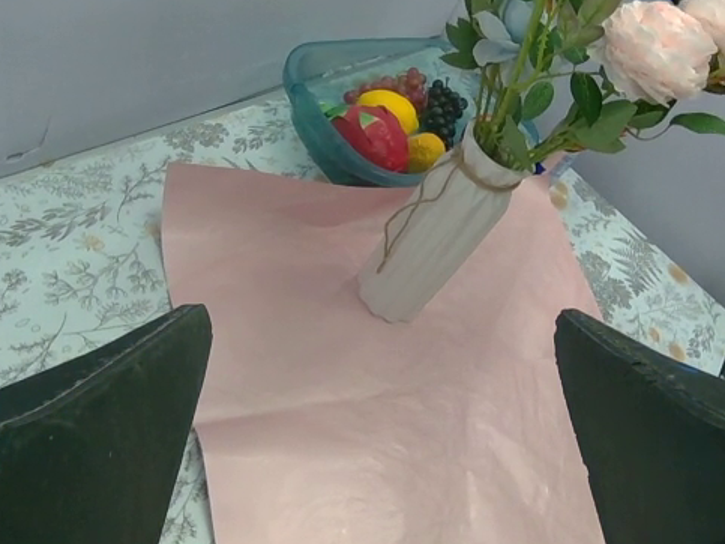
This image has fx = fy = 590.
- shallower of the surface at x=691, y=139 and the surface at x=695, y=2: surface at x=695, y=2
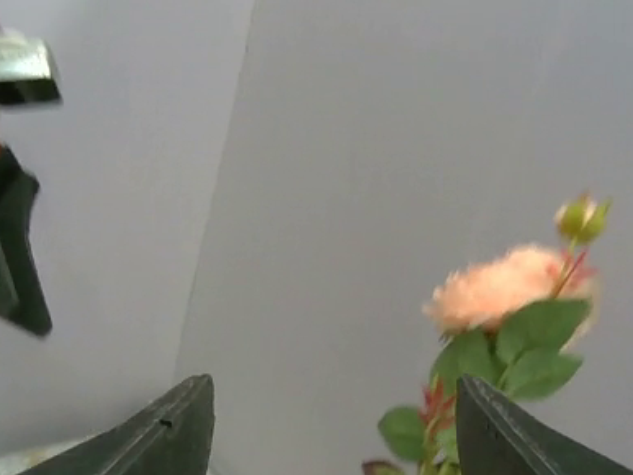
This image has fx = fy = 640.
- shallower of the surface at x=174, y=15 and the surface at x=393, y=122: surface at x=393, y=122
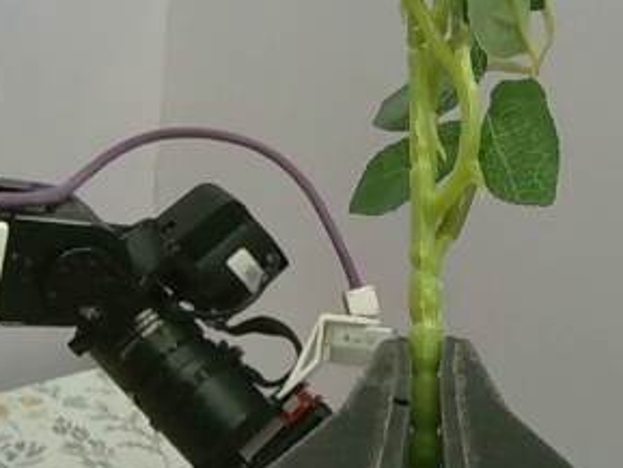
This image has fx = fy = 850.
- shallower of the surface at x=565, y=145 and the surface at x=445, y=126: surface at x=445, y=126
